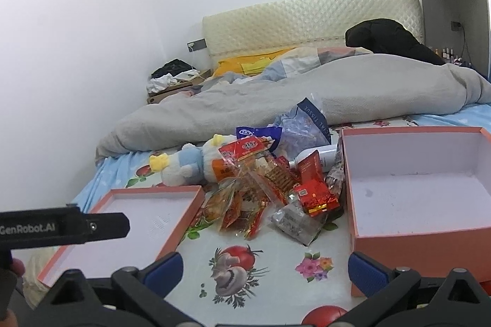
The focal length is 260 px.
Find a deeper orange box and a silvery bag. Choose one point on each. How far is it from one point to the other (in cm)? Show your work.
Deeper orange box: at (437, 245), depth: about 24.2 cm
Silvery bag: at (293, 224), depth: about 43.9 cm
Gap across the image: about 14.5 cm
Depth gap = 43.9 - 24.2 = 19.7 cm
Distance = sqrt(gap across the image^2 + depth gap^2) = sqrt(14.5^2 + 19.7^2) = 24.5 cm
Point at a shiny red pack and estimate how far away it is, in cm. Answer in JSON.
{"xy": [314, 195], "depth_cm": 47.5}
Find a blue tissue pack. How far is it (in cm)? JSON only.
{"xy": [304, 125], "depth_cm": 60.3}
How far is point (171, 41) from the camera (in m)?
1.985
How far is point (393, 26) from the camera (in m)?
1.027
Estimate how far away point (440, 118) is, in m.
0.685
